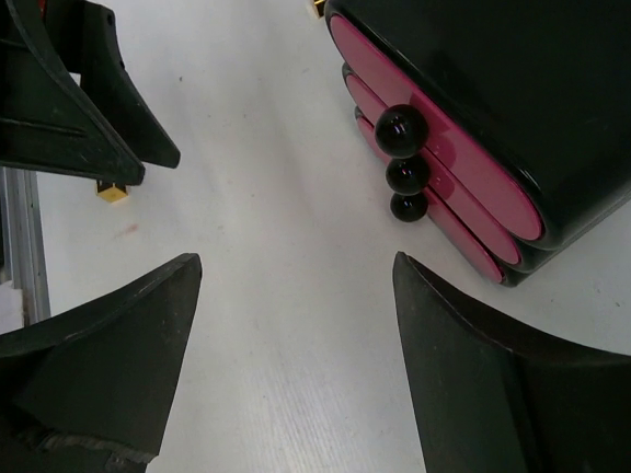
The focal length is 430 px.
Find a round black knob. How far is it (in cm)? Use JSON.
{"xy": [400, 128], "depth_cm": 23.8}
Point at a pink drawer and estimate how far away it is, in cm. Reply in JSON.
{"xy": [497, 193], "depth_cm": 21.6}
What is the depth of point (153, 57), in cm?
52.7
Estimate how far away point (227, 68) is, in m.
0.492
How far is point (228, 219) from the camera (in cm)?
42.8
